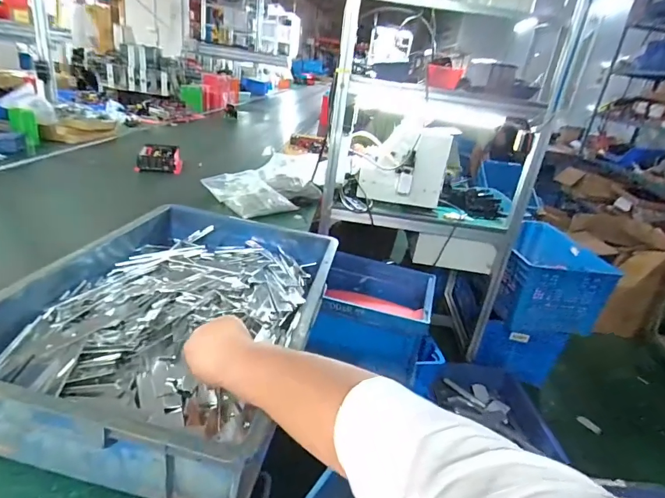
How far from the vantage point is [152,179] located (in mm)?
1605

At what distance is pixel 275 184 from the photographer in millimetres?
1521

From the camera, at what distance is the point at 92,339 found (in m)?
0.616

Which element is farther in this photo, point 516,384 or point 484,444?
point 516,384

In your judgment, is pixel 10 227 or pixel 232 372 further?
pixel 10 227

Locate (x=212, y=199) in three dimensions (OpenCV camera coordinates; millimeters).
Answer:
(-439, -180, 1496)

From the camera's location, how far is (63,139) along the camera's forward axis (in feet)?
6.196

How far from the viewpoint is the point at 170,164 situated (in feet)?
5.489

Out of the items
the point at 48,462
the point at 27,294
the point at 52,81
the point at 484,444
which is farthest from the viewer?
the point at 52,81

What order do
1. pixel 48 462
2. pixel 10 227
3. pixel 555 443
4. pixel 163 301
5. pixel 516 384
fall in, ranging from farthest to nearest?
pixel 516 384 → pixel 555 443 → pixel 10 227 → pixel 163 301 → pixel 48 462

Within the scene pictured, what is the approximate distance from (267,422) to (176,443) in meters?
0.092

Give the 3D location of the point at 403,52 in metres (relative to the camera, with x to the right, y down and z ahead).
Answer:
(0.244, -0.677, 1.413)

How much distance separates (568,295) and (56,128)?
2.343 metres

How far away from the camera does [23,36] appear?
202.8 cm

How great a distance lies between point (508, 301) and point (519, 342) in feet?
0.772

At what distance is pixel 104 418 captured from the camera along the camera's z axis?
0.411m

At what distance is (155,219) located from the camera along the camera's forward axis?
0.890 metres

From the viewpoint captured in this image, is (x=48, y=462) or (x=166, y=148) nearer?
(x=48, y=462)

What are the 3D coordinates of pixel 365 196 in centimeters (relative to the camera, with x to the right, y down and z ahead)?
(13.6, -21.1, 166.0)

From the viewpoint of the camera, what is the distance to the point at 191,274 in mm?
760

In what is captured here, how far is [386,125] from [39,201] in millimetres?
1559

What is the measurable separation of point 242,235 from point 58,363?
459 millimetres

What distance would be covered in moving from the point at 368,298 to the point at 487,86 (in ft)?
3.060
